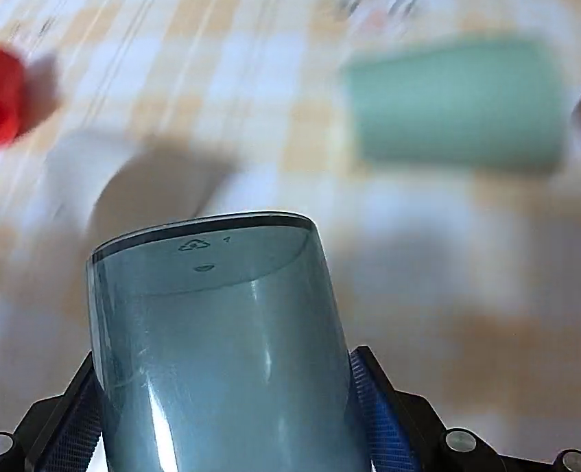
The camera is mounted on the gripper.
Q: The spot at (x=269, y=315) and the spot at (x=361, y=146): how much farther off is the second one (cm)? No need to be exact.
A: I'd say 11 centimeters.
Q: Tell me the distance from the camera to the spot at (x=490, y=363). I need it in cm. No need to be exact.
A: 19 centimeters or so.
Q: Which of these is closer to the viewer: the spot at (x=535, y=32) or the spot at (x=410, y=296)?
A: The spot at (x=410, y=296) is closest.
Q: I need to know if the spot at (x=122, y=344) is closer than 10 centimeters to the camera. Write 1 for yes and 0 for no.
A: 1
Q: Find the depth of the spot at (x=241, y=302). I need it in cm. No need to be exact.
A: Estimated at 9 centimeters.
Q: How much is the distance from the spot at (x=535, y=32) to the spot at (x=241, y=302) (cm)? No need to be exact.
A: About 31 centimeters.
